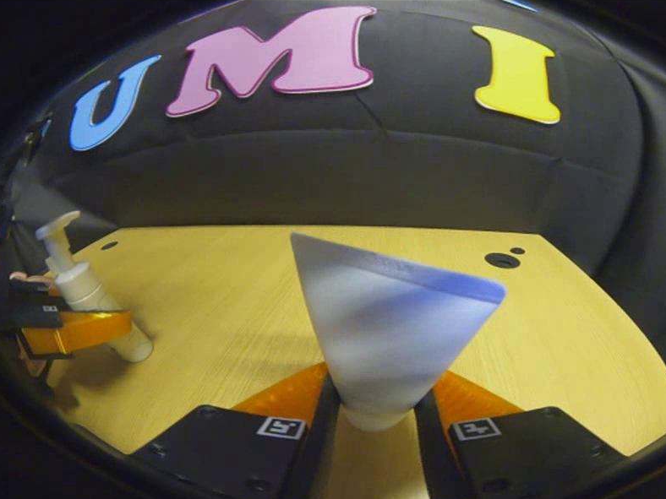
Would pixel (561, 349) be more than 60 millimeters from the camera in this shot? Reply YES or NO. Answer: YES
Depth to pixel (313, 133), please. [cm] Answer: 40.1 centimeters
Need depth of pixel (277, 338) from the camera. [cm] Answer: 22.1 centimeters
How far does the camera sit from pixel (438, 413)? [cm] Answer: 7.5 centimeters
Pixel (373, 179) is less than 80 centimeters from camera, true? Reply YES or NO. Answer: YES
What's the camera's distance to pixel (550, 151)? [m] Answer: 0.312 meters
